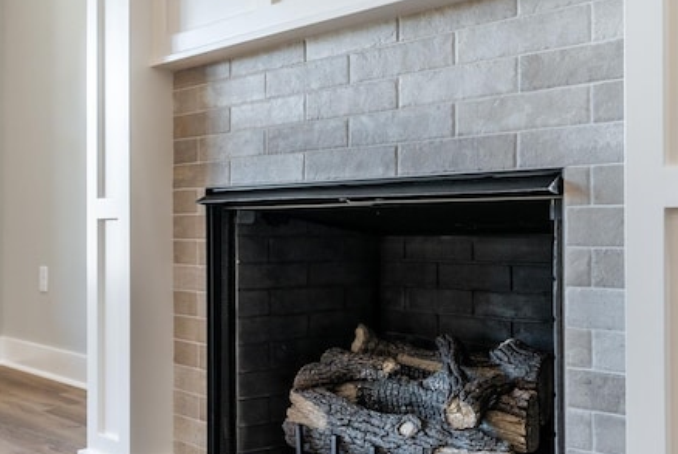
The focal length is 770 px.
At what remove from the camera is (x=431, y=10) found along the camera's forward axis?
1487 mm

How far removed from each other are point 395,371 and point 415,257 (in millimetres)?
329

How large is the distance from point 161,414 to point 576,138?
135cm

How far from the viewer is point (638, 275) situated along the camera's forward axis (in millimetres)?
1108

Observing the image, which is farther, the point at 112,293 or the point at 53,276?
the point at 53,276

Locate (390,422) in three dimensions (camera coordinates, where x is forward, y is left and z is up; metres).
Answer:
(1.77, -0.12, -0.45)

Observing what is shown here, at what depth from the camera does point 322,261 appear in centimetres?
211

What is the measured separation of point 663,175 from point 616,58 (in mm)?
233

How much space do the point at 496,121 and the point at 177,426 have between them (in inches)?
48.6

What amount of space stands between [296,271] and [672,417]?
115 centimetres

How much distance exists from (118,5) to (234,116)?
0.48 m

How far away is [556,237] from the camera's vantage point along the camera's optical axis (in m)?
1.30

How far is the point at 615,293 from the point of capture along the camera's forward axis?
1.21 metres

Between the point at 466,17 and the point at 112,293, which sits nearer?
the point at 466,17

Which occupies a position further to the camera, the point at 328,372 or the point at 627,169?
the point at 328,372

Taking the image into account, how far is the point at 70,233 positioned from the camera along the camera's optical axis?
11.6 feet

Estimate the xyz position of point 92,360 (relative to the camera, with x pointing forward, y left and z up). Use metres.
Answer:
(2.16, 0.68, -0.37)

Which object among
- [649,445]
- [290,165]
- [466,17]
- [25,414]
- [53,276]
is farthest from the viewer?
[53,276]

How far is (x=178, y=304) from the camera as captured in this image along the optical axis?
2080 millimetres

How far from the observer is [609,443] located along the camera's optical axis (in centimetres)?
122

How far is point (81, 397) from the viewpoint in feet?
10.8

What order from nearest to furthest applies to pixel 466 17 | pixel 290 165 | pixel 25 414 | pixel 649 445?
pixel 649 445 → pixel 466 17 → pixel 290 165 → pixel 25 414

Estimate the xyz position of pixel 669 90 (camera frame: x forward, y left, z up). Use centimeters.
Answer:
(108, -47, 19)
